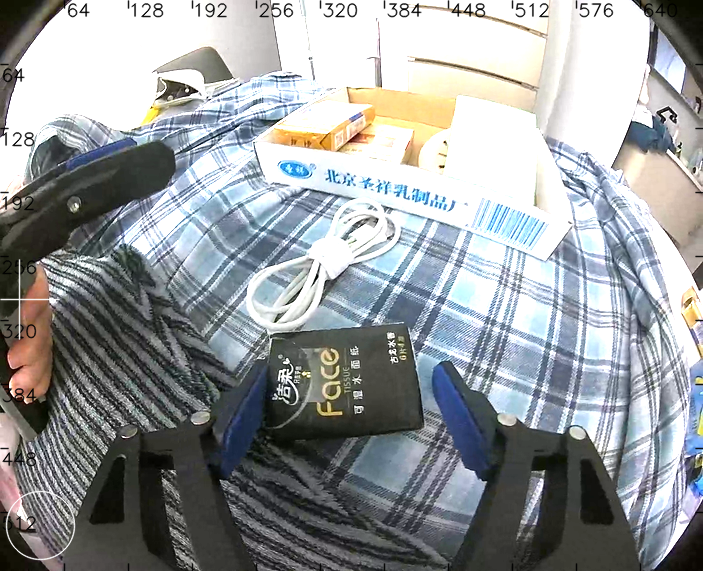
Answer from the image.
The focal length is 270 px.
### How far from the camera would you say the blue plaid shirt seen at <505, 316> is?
Relative to the camera, the blue plaid shirt seen at <505, 316> sits at a depth of 13.9 centimeters.

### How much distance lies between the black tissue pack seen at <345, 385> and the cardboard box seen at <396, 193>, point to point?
The actual distance between the black tissue pack seen at <345, 385> and the cardboard box seen at <396, 193> is close to 12.9 centimeters.

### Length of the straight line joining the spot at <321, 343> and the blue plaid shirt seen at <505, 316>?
Between the spot at <321, 343> and the blue plaid shirt seen at <505, 316>, the distance is 10.6 centimeters.

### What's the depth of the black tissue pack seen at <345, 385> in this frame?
As far as I can tell, the black tissue pack seen at <345, 385> is 10.2 centimeters from the camera.

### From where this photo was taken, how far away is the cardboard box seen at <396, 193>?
The cardboard box seen at <396, 193> lies at roughly 17.1 centimeters from the camera.

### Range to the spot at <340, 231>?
The depth of the spot at <340, 231> is 16.8 centimeters.

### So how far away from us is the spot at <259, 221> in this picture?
The distance from the camera to the spot at <259, 221> comes out to 18.8 centimeters.

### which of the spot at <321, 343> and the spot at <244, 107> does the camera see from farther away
Between the spot at <321, 343> and the spot at <244, 107>, the more distant from the lens is the spot at <244, 107>.

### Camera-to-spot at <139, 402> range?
The camera is separated from the spot at <139, 402> by 9.3 centimeters.

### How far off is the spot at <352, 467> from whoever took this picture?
The z-distance from the camera to the spot at <352, 467> is 10.2 centimeters.

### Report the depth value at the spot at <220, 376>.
The camera is separated from the spot at <220, 376> by 11.5 centimeters.

